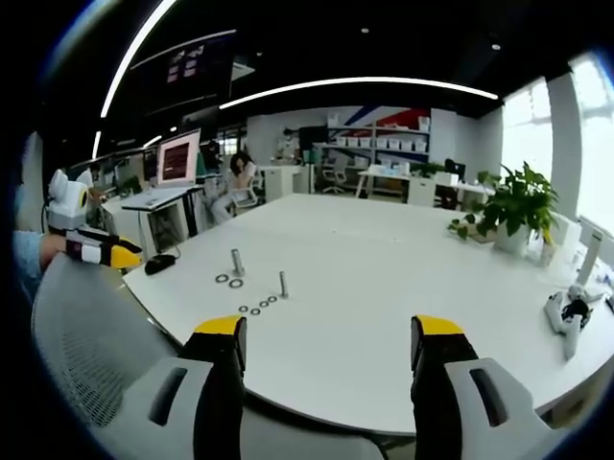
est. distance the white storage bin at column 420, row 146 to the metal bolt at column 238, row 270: 5.597 m
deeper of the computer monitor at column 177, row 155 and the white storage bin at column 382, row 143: the white storage bin
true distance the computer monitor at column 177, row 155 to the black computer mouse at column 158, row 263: 0.545 m
